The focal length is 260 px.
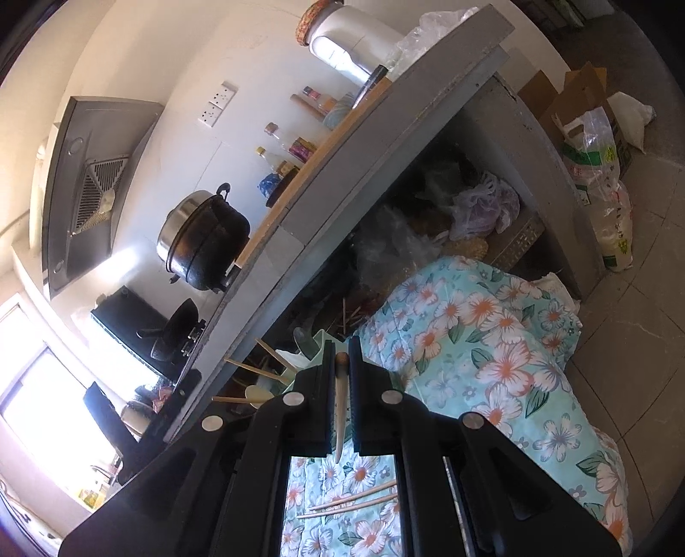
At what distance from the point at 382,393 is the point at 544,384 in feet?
0.738

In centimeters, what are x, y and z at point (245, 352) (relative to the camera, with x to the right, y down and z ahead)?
(-23.0, 16.9, 60.1)

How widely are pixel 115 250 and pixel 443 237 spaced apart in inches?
61.37

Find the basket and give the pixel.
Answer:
(317,342)

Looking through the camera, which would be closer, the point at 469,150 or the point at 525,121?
the point at 525,121

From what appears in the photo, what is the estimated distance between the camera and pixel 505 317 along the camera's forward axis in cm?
28.5

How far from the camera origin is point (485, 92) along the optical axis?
0.334 meters

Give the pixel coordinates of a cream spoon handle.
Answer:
(341, 406)

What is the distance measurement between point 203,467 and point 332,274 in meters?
0.889

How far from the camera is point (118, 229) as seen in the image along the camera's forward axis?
100.1 cm

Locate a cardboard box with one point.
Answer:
[590, 111]

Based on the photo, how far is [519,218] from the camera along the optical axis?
500 mm

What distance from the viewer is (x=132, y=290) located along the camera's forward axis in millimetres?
1160

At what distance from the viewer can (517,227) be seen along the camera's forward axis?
1.631 feet

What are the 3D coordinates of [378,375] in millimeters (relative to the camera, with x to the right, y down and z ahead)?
(14, 34, 93)

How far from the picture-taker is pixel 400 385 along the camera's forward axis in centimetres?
35.7

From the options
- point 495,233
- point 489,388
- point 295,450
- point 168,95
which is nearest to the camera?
point 295,450

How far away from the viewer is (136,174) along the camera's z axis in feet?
2.895

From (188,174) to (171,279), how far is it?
0.475 meters

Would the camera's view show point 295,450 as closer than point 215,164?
Yes
